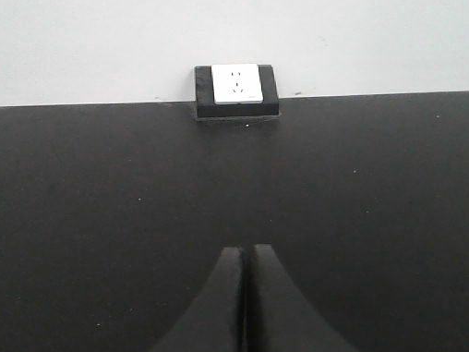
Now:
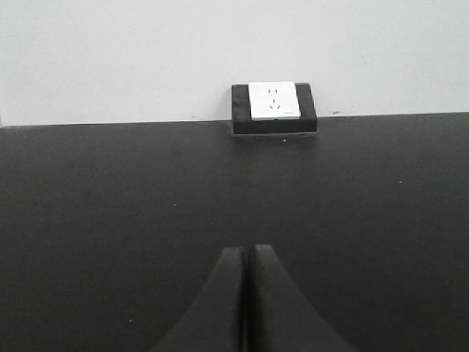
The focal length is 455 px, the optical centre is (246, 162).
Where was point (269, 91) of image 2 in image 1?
[232, 73]
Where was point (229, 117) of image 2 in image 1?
[192, 99]
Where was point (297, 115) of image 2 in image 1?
[260, 98]
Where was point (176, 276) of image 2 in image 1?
[145, 272]
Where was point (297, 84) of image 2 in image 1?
[260, 66]
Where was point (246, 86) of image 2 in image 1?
[208, 68]
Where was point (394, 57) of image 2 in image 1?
[354, 40]
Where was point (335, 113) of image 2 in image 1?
[297, 93]
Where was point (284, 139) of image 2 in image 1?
[248, 124]
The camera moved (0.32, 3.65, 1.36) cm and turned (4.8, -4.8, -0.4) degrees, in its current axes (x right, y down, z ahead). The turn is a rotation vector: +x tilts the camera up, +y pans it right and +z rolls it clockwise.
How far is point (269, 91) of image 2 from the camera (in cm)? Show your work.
Match in image 1: (232, 73)
Lens distortion: small
Corrected for the turn = (232, 73) rotated by (-4.8, 4.8, 0.4) degrees = (271, 112)
Shift in y = 112 - 91 = 21 px
Pixels from centre = 112 - 162 = -50 px
Depth = (focal length * move down - pixels from centre * move ahead) / shift = (455 * 3.65 - (-50) * 1.36) / 21 = (1660.75 - (-68)) / 21 = 1728.75 / 21 = 82.3 cm
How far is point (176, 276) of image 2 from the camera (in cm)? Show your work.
Match in image 1: (145, 272)
Lens distortion: small
Corrected for the turn = (145, 272) rotated by (-4.8, 4.8, 0.4) degrees = (182, 311)
Shift in y = 311 - 276 = 35 px
Pixels from centre = 311 - 162 = 149 px
Depth = (focal length * move down - pixels from centre * move ahead) / shift = (455 * 3.65 - 149 * 1.36) / 35 = (1660.75 - 202.64) / 35 = 1458.11 / 35 = 41.7 cm
